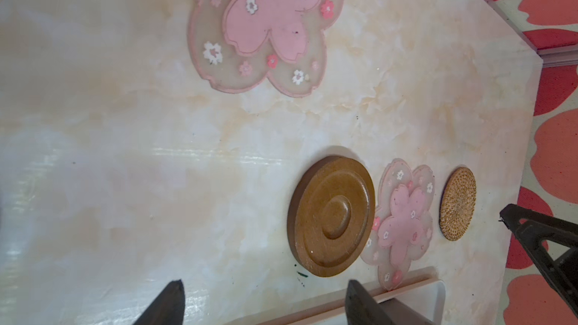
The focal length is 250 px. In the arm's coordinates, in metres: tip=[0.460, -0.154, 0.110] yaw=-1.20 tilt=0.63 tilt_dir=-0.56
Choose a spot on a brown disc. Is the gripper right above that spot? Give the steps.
Brown disc: pixel (334, 196)
Going straight down, the gripper lands at: (191, 211)
Gap right in the image ≈ 0.134 m
Gap up in the image ≈ -0.009 m, ignoring height (the point only appears above the landing spot because of the viewpoint)
Image right, in the arm's axes = (cos(yaw), sin(yaw)) = (cos(-1.20), sin(-1.20)) = (0.362, -0.932)
Image up, in the arm's axes = (-sin(yaw), cos(yaw)) = (0.932, 0.362)
Move = gap right × image right + gap up × image up = 0.134 × (0.362, -0.932) + (-0.009) × (0.932, 0.362) = (0.040, -0.128) m
Target = tip + move = (0.460, -0.154) + (0.040, -0.128) = (0.500, -0.282) m
Length of the move = √(0.040² + (-0.128)²) = 0.134 m
Lined up (within 0.02 m)? 0.134 ≥ 0.02, so no
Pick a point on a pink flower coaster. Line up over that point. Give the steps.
Pink flower coaster: pixel (399, 239)
Going straight down, the gripper lands at: (191, 211)
Gap right in the image ≈ 0.259 m
Gap up in the image ≈ -0.081 m
Image right, in the arm's axes = (cos(yaw), sin(yaw)) = (cos(-1.20), sin(-1.20)) = (0.362, -0.932)
Image up, in the arm's axes = (-sin(yaw), cos(yaw)) = (0.932, 0.362)
Move = gap right × image right + gap up × image up = 0.259 × (0.362, -0.932) + (-0.081) × (0.932, 0.362) = (0.018, -0.271) m
Target = tip + move = (0.460, -0.154) + (0.018, -0.271) = (0.478, -0.425) m
Length of the move = √(0.018² + (-0.271)²) = 0.272 m
Lined up before moving (within 0.02 m)? 0.272 ≥ 0.02, so no
